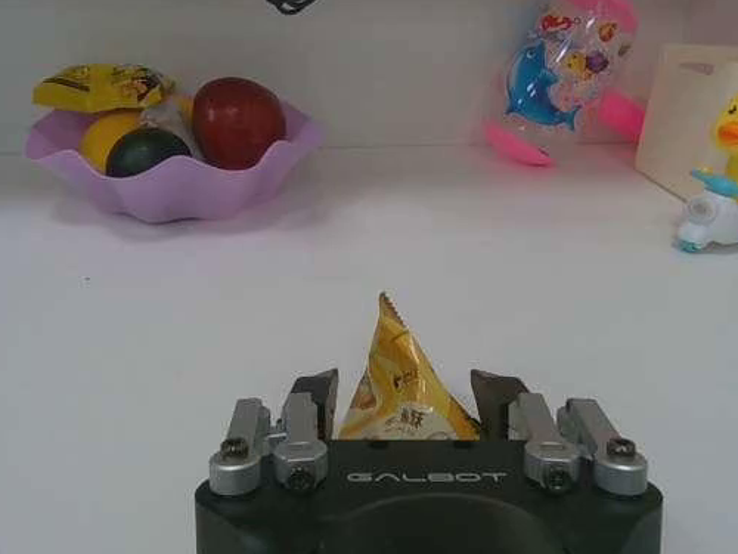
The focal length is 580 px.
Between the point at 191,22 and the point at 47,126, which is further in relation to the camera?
the point at 191,22

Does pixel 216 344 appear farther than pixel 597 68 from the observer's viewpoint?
No

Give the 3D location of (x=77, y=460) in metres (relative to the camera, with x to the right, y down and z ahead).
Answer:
(-0.114, 0.072, 0.229)

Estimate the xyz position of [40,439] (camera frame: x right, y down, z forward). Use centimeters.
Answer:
(-13.3, 6.6, 23.7)

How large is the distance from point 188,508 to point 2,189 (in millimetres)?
376

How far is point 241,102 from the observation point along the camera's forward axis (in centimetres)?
44.8

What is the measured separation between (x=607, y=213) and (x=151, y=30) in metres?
0.430

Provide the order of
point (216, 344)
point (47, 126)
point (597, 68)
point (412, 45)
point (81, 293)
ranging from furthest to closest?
point (412, 45)
point (597, 68)
point (47, 126)
point (81, 293)
point (216, 344)

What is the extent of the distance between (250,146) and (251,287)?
154mm

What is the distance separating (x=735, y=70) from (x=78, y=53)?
1.804 ft

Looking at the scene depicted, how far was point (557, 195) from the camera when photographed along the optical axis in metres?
0.504

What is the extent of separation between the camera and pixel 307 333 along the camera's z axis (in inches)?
12.21

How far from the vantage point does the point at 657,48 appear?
61.4cm

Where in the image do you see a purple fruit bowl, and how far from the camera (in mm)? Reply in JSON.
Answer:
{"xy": [171, 194], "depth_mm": 387}

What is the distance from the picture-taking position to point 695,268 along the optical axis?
39.5 cm

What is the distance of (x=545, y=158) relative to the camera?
0.556 meters

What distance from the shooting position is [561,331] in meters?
0.320

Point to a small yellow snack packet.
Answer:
(396, 408)

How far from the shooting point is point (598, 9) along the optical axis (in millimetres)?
498
